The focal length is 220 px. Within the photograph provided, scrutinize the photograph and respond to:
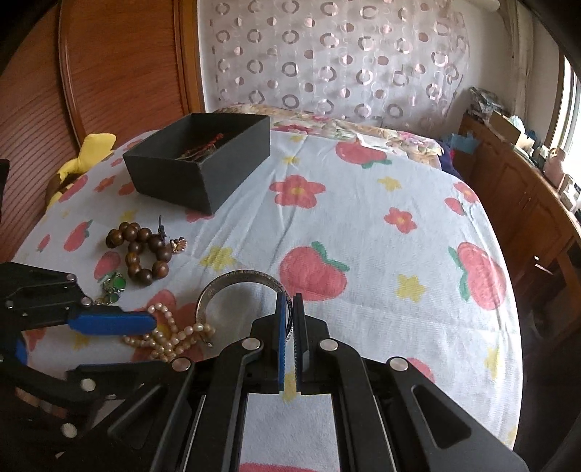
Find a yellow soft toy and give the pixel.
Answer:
(86, 153)

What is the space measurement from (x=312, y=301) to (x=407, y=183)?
0.201m

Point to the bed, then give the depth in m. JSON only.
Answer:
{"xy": [381, 261], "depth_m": 0.167}

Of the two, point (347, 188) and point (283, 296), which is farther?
point (347, 188)

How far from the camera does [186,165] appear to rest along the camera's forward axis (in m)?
0.160

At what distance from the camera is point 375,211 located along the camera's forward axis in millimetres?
206

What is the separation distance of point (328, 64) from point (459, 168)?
1.330 metres

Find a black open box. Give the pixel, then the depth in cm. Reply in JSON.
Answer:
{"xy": [203, 159], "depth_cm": 16.0}

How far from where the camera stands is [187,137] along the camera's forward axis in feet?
0.877

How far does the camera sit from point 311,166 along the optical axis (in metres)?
0.258

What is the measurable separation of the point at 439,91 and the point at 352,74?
0.767 metres

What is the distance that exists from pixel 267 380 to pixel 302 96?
6.921 feet

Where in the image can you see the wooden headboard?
[120,65]

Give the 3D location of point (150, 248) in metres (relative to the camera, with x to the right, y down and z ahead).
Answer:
(-0.114, 0.003, 0.160)

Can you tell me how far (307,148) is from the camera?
29.1 cm

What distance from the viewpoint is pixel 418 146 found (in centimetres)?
94.2

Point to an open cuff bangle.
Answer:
[232, 281]

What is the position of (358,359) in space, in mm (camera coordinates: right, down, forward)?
(24, 40, 68)

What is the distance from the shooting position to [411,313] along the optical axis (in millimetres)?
137

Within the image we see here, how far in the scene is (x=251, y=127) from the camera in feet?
0.667

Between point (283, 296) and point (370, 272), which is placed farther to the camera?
point (370, 272)

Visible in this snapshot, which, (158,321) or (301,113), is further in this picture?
(301,113)
